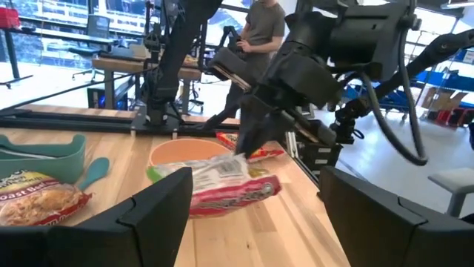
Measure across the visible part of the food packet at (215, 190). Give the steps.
Physical size ~ 6.5 cm
Opposite edges: (211, 159), (219, 215)
Size in pixels = sqrt((219 - 211)**2 + (215 - 159)**2) = 57 px
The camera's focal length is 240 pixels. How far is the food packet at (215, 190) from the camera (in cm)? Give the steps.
Depth = focal length * physical size / size in pixels = 240 * 6.5 / 57 = 27.4 cm
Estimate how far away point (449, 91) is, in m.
3.98
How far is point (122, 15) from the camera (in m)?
3.60
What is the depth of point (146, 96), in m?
0.63
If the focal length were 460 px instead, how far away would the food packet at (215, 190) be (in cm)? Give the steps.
Depth = focal length * physical size / size in pixels = 460 * 6.5 / 57 = 52.5 cm
